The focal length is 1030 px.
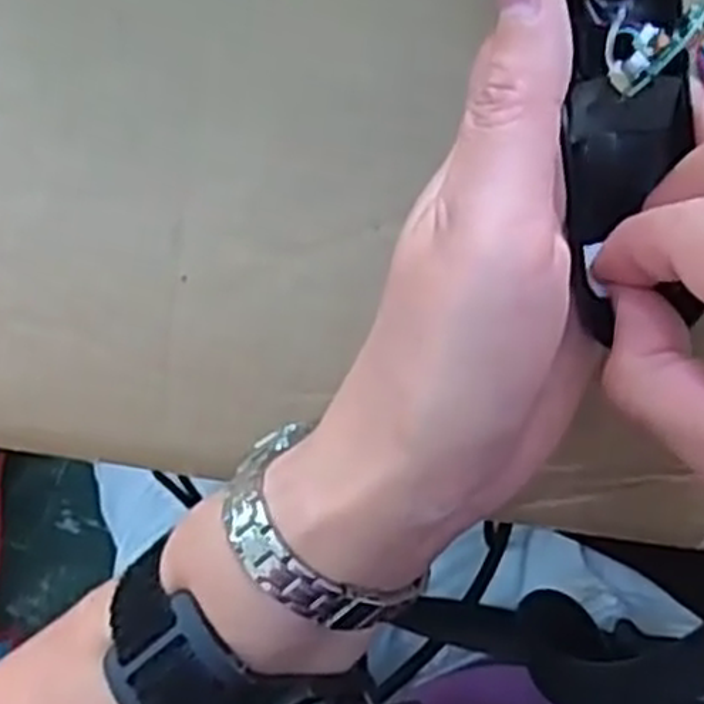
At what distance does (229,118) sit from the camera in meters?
0.34

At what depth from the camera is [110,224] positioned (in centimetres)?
35.6

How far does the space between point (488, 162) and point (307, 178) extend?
122 mm

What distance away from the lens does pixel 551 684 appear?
31.9 centimetres

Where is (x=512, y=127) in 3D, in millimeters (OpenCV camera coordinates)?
(36, -49, 226)

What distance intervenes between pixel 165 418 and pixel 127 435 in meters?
0.01

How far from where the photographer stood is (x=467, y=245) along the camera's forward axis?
0.23 meters

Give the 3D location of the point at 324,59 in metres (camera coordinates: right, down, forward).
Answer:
(-0.008, -0.094, 0.340)

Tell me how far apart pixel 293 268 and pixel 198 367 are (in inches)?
1.81

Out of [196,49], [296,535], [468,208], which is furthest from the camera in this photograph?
[196,49]

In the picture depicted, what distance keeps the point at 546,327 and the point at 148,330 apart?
16.4 centimetres

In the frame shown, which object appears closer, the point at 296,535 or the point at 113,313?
the point at 296,535

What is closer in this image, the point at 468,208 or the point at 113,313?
the point at 468,208

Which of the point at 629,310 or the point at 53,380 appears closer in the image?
the point at 629,310

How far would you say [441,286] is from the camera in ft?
0.74

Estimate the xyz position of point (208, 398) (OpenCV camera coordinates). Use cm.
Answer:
(-4.6, 1.6, 35.2)

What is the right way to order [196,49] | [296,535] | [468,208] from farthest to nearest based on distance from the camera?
[196,49] > [296,535] > [468,208]

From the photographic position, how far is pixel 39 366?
365 millimetres

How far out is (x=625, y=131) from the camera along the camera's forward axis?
275mm

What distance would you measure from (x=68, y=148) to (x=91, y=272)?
0.04 meters

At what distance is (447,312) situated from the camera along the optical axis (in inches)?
8.90

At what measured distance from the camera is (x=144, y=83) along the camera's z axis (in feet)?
1.15

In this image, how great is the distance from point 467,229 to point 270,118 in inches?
5.32
